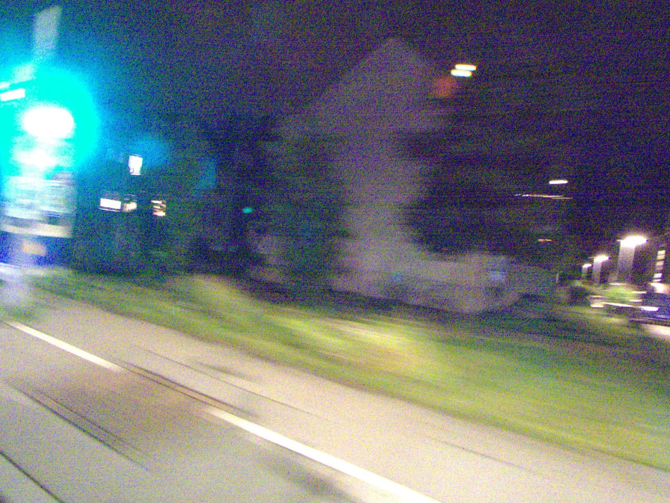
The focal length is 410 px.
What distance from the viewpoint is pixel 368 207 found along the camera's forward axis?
58.3ft

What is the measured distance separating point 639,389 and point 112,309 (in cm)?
785

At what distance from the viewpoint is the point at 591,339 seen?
41.1 feet

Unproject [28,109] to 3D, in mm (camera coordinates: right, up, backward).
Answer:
(-3809, 1701, -5149)

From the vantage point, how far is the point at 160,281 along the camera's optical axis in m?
10.2

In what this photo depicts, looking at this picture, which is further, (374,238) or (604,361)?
(374,238)

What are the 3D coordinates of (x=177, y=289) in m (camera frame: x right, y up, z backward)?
(-3.14, -0.74, -8.19)

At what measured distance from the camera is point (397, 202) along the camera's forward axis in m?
17.2

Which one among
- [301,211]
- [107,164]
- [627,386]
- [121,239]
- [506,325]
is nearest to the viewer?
[627,386]

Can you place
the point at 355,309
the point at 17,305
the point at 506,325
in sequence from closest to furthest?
the point at 17,305
the point at 355,309
the point at 506,325

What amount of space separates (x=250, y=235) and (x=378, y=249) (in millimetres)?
22965

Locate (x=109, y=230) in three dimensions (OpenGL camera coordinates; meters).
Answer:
(-7.66, 0.69, -14.00)

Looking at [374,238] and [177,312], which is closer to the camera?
[177,312]

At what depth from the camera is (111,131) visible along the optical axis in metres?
27.8

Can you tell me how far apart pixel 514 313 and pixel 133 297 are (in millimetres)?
16152

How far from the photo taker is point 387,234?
17288 millimetres

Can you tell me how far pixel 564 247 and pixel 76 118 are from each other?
661 inches

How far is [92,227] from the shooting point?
43.8 feet

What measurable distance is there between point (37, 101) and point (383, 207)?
44.7ft

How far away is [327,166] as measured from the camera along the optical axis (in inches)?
402

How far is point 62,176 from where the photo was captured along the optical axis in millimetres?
8431

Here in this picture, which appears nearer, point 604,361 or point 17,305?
point 17,305

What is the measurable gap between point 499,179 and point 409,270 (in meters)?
9.87
